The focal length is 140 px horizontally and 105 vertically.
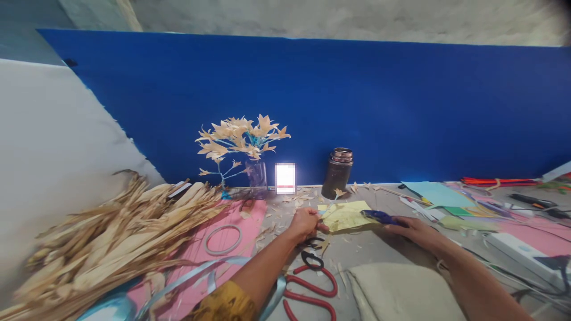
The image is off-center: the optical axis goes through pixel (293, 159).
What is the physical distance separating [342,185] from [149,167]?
0.66 meters

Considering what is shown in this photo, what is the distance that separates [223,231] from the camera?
39.2 centimetres

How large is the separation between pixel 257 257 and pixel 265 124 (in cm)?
36.6

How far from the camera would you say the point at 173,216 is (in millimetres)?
358

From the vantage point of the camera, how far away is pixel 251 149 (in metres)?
0.33

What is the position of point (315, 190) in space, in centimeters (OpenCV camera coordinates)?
(9.0, 16.9, 57.4)

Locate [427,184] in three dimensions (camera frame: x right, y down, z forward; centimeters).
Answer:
(59.3, 14.6, 62.6)

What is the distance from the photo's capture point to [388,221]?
35.0cm

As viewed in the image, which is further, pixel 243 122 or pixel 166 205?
pixel 166 205

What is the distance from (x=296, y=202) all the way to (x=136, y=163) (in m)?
0.54

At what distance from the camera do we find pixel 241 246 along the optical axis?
0.35m

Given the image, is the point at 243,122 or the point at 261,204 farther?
the point at 261,204

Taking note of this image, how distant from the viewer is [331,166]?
456mm

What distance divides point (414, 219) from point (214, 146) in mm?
498

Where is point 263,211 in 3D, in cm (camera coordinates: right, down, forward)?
(-10.1, 22.8, 46.6)

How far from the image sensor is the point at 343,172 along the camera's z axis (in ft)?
1.50

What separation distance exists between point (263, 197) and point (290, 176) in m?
0.15

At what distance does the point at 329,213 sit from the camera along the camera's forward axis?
45.3 centimetres

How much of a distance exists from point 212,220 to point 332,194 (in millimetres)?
404

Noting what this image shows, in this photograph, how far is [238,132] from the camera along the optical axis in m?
0.33
